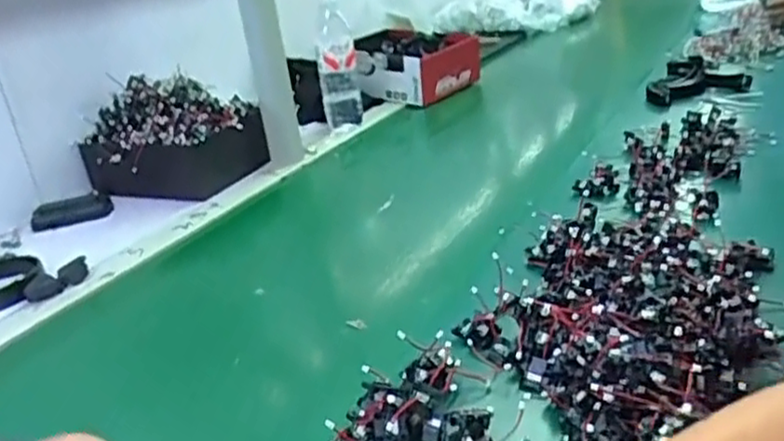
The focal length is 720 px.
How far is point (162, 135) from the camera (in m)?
0.991
